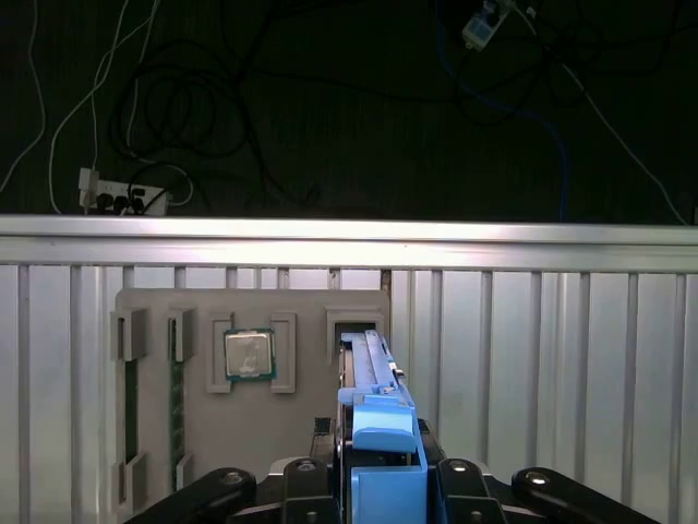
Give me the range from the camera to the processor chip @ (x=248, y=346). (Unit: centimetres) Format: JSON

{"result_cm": 31.5}

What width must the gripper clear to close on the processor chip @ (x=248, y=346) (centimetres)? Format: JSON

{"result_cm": 3.4}

